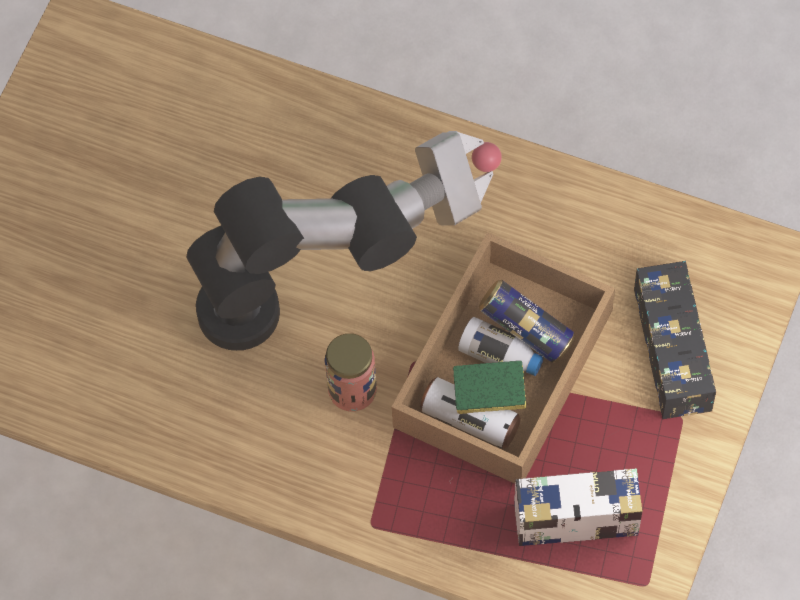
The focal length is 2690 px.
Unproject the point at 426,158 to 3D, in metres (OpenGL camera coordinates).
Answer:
(0.037, 0.197, -3.752)

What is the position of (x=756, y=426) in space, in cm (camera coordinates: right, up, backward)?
(60.1, -21.3, -453.6)

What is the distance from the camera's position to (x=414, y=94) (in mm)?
4822

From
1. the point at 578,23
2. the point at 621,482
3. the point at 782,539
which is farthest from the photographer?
the point at 578,23

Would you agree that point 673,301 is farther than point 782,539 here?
No

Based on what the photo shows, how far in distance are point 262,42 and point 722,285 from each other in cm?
131.6

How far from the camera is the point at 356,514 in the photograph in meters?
3.73

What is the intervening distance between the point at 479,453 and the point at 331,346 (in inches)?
9.90

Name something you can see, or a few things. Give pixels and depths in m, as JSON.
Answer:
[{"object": "jar", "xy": [350, 372], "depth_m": 3.676}, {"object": "can", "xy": [527, 321], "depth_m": 3.742}]

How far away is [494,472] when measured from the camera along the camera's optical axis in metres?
3.74

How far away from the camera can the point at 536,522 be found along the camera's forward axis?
362.1cm

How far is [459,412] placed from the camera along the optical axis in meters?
3.72

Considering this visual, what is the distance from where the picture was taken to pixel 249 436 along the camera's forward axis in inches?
148.80

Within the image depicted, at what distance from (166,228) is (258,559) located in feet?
2.51

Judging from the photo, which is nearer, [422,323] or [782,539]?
[422,323]

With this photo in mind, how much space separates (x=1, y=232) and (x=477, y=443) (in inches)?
30.90

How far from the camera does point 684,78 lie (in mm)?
4823

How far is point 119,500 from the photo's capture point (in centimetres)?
450.7
